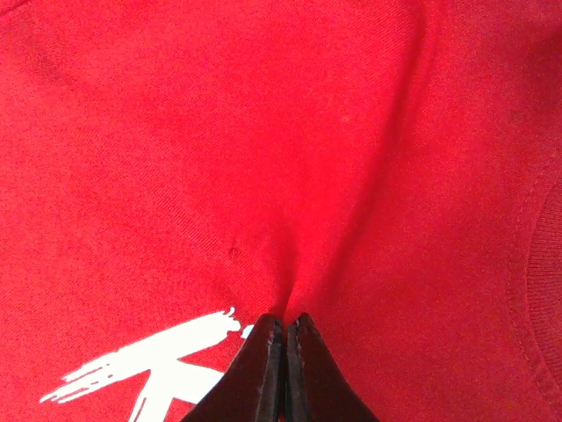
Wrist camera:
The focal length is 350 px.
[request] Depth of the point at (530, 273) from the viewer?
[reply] roughly 93 mm
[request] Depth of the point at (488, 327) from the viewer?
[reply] roughly 93 mm
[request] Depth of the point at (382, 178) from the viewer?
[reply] roughly 94 mm
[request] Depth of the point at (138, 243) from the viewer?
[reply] roughly 94 mm
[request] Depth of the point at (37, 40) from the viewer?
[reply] roughly 89 mm
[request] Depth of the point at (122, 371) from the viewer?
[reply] roughly 94 mm
